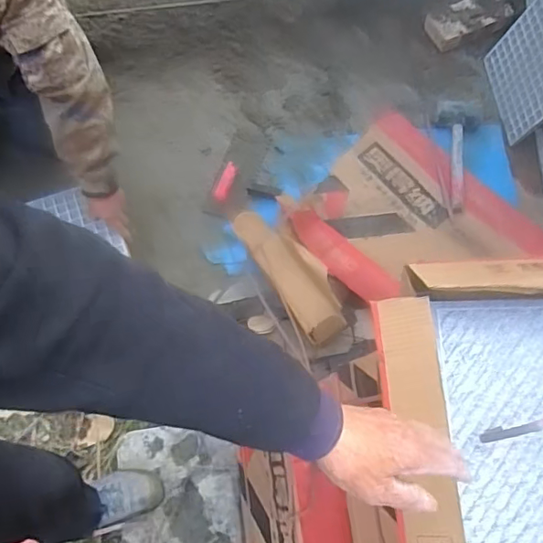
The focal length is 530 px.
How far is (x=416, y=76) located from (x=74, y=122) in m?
0.996

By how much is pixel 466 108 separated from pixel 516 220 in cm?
35.2

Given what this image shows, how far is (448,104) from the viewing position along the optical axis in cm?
151.0

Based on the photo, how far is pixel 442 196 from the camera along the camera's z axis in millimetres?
1440

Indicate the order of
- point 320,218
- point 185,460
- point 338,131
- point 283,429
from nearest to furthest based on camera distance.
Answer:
point 283,429
point 185,460
point 320,218
point 338,131

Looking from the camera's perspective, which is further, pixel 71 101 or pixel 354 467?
pixel 71 101

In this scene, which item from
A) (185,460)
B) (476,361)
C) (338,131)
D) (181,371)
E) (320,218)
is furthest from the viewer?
(338,131)

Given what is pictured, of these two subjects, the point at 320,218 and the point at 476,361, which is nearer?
the point at 476,361

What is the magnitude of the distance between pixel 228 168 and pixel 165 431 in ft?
2.328

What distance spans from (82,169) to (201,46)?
69.9cm

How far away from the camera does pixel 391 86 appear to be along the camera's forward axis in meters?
1.583

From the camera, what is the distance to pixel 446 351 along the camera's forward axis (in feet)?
2.185

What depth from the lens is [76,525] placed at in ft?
3.655

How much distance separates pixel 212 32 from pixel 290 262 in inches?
30.51

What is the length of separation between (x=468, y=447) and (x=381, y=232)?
86.2 cm

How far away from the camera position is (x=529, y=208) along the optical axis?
1.424 meters

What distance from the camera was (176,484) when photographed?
48.00 inches

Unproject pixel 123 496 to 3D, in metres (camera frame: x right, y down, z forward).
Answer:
(-0.321, 0.491, 1.153)

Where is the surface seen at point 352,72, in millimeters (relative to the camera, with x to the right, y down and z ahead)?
(244, -598, 1617)

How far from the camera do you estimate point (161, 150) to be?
1553 millimetres

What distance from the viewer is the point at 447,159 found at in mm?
1467

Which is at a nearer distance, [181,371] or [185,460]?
[181,371]

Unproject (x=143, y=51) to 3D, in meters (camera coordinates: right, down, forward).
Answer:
(-0.384, -0.658, 1.621)
